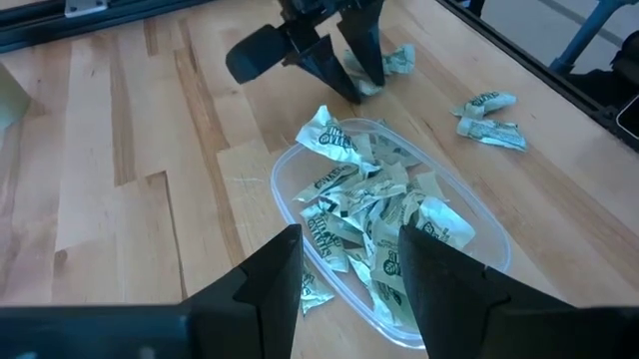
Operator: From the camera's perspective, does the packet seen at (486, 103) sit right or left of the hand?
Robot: right
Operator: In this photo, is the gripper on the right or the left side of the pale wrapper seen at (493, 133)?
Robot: left
